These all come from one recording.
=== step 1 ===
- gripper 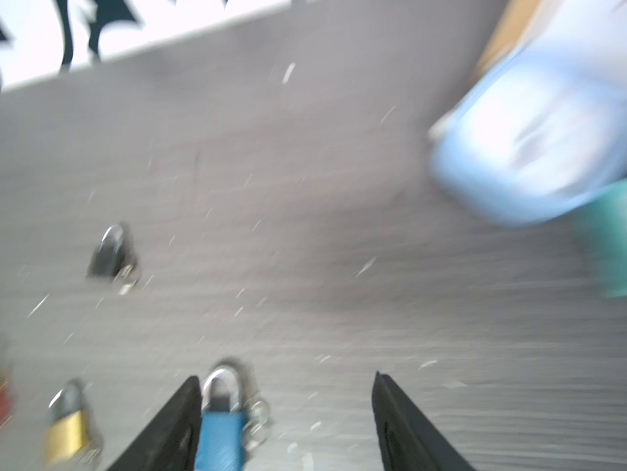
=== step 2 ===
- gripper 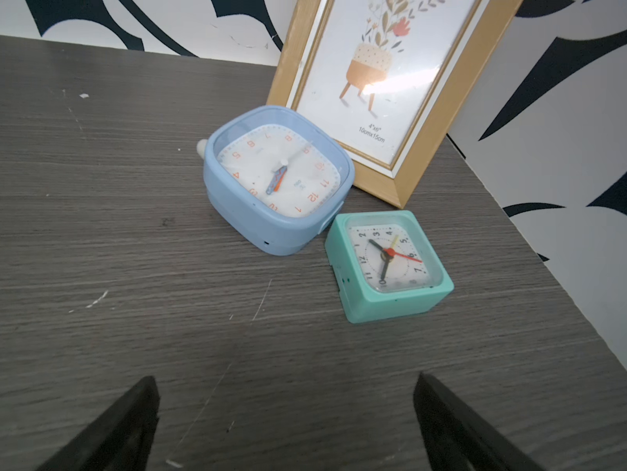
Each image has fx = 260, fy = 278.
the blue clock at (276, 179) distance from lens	0.173 metres
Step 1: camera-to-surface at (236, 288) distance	0.229 metres
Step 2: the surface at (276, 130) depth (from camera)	0.196 metres
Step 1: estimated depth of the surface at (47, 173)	0.324 metres
